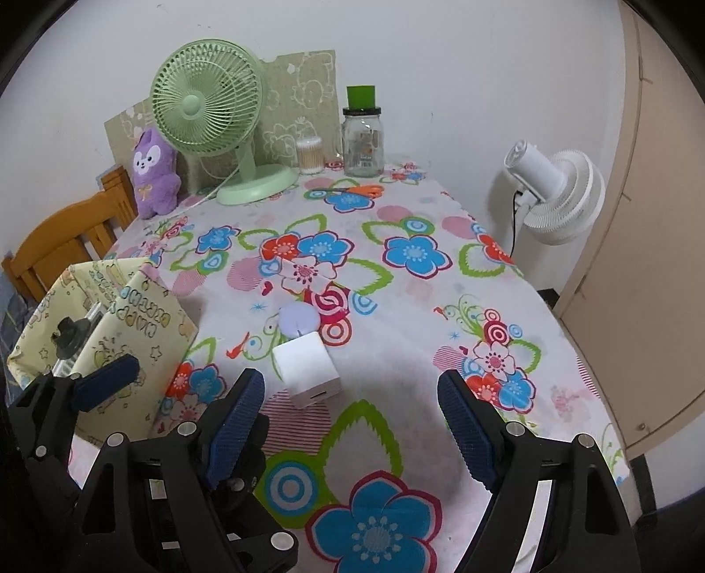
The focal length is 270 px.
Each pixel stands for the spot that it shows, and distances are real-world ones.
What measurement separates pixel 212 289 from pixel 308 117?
457 millimetres

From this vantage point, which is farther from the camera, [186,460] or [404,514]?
[404,514]

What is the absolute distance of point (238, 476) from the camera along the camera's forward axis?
0.271 ft

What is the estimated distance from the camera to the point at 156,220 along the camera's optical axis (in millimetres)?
467

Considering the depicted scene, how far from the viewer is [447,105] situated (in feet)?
1.646

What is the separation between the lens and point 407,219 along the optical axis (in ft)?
1.200

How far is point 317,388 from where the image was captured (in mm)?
181

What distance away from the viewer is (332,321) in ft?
0.806

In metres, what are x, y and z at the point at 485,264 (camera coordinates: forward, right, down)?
(0.293, 0.161, -0.045)

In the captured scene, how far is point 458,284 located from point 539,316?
0.097m

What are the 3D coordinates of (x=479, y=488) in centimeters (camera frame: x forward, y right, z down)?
(13.5, 8.7, 12.5)

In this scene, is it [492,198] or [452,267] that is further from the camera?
[492,198]

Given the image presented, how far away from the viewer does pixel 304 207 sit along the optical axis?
0.410 meters

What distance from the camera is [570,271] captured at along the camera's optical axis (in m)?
0.980

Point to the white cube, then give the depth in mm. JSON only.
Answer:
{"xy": [307, 369], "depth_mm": 186}

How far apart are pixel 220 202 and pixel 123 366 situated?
1.431 ft

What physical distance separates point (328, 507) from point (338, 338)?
0.139 m

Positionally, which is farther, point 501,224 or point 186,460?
point 501,224
